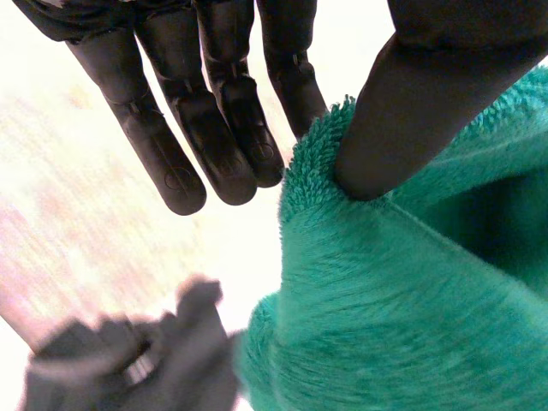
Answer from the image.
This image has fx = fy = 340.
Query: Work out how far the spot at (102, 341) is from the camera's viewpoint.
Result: 441 millimetres.
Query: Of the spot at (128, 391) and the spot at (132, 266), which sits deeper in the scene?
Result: The spot at (132, 266).
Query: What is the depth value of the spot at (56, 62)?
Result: 575 millimetres.
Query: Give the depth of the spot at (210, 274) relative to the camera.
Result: 675 millimetres.
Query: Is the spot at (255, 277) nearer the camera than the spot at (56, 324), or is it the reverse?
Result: The spot at (255, 277).
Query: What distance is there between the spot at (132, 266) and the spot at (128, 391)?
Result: 349 millimetres.
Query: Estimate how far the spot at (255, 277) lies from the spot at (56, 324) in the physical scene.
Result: 395 millimetres.
